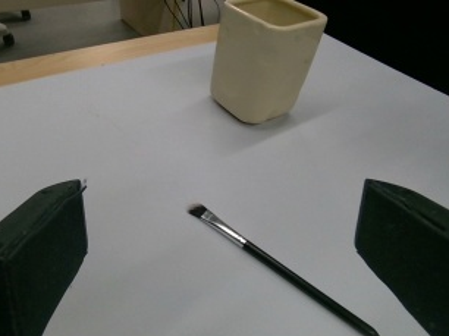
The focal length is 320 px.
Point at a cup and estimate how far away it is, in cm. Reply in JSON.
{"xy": [266, 54], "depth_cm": 28.4}
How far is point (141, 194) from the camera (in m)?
0.267
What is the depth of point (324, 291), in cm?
22.2
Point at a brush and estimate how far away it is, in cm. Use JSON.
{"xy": [258, 254], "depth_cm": 23.3}
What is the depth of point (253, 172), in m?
0.299
